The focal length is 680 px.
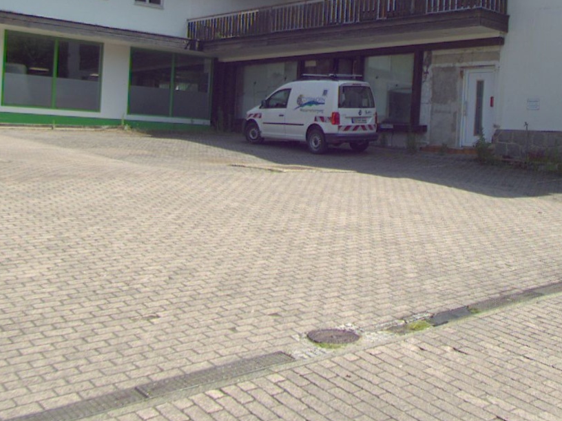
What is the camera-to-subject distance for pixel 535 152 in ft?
52.9

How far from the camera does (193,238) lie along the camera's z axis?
23.1ft

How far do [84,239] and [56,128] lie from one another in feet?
55.4

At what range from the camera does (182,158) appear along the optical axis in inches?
582

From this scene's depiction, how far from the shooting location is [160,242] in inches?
266

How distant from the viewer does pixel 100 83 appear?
23.8m

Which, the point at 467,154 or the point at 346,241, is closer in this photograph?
the point at 346,241

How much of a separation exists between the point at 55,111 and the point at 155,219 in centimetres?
1686

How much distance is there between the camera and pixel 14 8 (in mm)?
21741

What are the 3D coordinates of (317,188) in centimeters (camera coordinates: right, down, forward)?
(56, -32, 1059)

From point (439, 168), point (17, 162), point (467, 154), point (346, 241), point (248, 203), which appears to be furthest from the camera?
point (467, 154)

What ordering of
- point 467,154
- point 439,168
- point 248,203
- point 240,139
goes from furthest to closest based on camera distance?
point 240,139
point 467,154
point 439,168
point 248,203

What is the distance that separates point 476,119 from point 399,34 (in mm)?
3927

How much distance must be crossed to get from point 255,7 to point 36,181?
19450 millimetres

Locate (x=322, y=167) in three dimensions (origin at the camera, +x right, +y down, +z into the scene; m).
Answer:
(0.88, -0.87, 14.32)

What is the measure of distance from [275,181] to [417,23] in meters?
8.61

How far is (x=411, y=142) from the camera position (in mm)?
18309

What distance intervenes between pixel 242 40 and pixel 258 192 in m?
14.3

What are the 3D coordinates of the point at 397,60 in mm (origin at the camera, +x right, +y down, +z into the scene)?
(3451, -4267, 19870)

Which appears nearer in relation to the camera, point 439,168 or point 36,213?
point 36,213

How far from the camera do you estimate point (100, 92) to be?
23824 millimetres

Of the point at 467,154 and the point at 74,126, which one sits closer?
the point at 467,154

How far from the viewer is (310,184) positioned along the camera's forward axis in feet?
36.3
